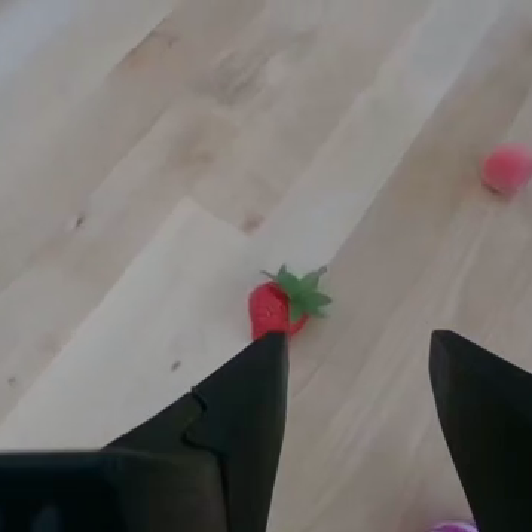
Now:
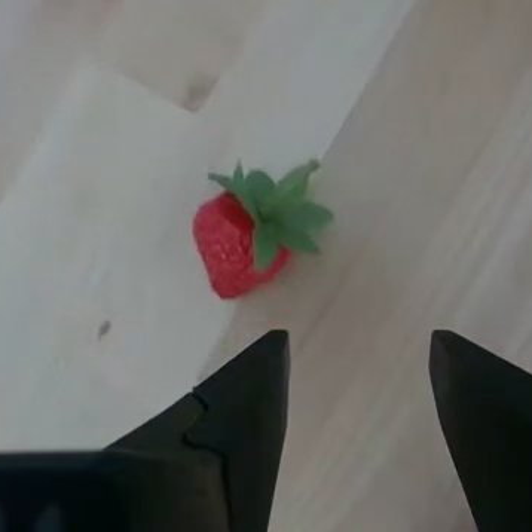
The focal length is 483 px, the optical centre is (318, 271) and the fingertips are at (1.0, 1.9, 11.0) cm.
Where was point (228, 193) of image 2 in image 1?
[273, 282]
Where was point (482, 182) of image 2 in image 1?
[424, 286]
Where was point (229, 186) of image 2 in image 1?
[274, 278]
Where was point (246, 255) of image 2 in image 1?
[284, 316]
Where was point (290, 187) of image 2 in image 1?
[308, 283]
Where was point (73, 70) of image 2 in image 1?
[176, 202]
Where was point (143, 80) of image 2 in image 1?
[219, 213]
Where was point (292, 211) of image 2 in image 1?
[308, 296]
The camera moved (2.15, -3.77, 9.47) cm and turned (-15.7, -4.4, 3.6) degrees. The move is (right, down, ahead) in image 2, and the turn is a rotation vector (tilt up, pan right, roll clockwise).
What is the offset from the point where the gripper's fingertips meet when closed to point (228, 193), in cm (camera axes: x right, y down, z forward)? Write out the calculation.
Same point in image 1: (273, 282)
Lens distortion: small
Corrected for the turn = (273, 282) rotated by (15.7, 4.4, -3.6) degrees = (306, 149)
Disparity in x = 306 − 228 = 78 px
Pixels from centre = 306 − 318 = -12 px
Depth = (focal length × move right − pixels from centre × move ahead) ÷ disparity = (483 × 2.15 − (-12) × 9.47) ÷ 78 = (1038.45 − (-113.64)) ÷ 78 = 1152.09 ÷ 78 = 14.8 cm
Right of the camera = (x − centre x) × depth ÷ focal length = (228 − 318) × 14.8 ÷ 483 = -2.8 cm
Down from the camera = (y − centre y) × depth ÷ focal length = (193 − 271) × 14.8 ÷ 483 = -2.4 cm
Offset = (right, down, depth) − fingertips = (-2.8, -2.4, 14.8) − (1.0, 1.9, 11.0) = (-3.8, -4.3, 3.8) cm
If I closed now, would that point be between the fingertips? no
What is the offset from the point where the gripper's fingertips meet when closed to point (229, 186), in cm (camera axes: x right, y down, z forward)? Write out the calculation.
Same point in image 1: (274, 278)
Lens distortion: small
Corrected for the turn = (274, 278) rotated by (15.7, 4.4, -3.6) degrees = (307, 145)
Disparity in x = 307 − 229 = 78 px
Pixels from centre = 307 − 318 = -11 px
Depth = (focal length × move right − pixels from centre × move ahead) ÷ disparity = (483 × 2.15 − (-11) × 9.47) ÷ 78 = (1038.45 − (-104.17)) ÷ 78 = 1142.62 ÷ 78 = 14.6 cm
Right of the camera = (x − centre x) × depth ÷ focal length = (229 − 318) × 14.6 ÷ 483 = -2.7 cm
Down from the camera = (y − centre y) × depth ÷ focal length = (186 − 271) × 14.6 ÷ 483 = -2.6 cm
Offset = (right, down, depth) − fingertips = (-2.7, -2.6, 14.6) − (1.0, 1.9, 11.0) = (-3.7, -4.5, 3.6) cm
If I closed now, would that point be between the fingertips? no
